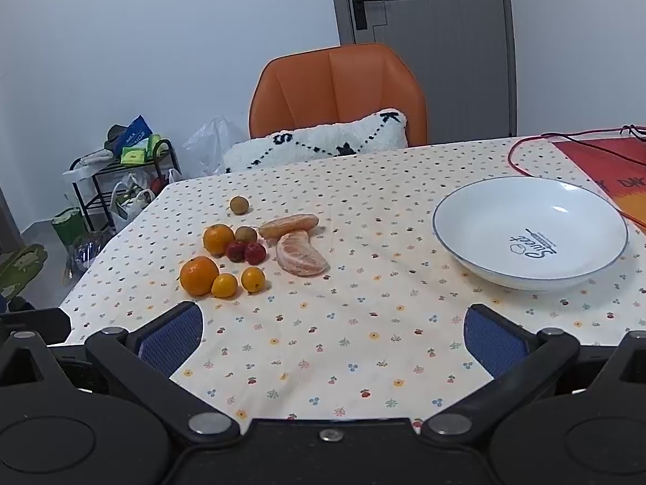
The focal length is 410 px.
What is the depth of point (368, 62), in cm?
109.5
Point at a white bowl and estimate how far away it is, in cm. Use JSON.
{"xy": [525, 233], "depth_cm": 41.7}
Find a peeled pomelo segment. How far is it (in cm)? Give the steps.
Location: (296, 255)
Edges: (282, 268), (313, 247)
Size in pixels = √((313 − 282)² + (268 − 247)²) = 37 px
Actual size ≈ 4.1 cm
Depth = focal length × actual size ÷ size in pixels = 410 × 4.1 ÷ 37 = 45.4 cm
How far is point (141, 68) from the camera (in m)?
1.982
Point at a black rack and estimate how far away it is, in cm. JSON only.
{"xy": [101, 201], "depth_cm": 217.2}
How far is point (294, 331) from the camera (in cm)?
35.0
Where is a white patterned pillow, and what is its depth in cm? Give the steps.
Location: (379, 131)
Edges: (224, 153), (405, 127)
Size in pixels = √((405 − 224)² + (153 − 127)²) = 183 px
Actual size ≈ 47.2 cm
Depth = focal length × actual size ÷ size in pixels = 410 × 47.2 ÷ 183 = 105.7 cm
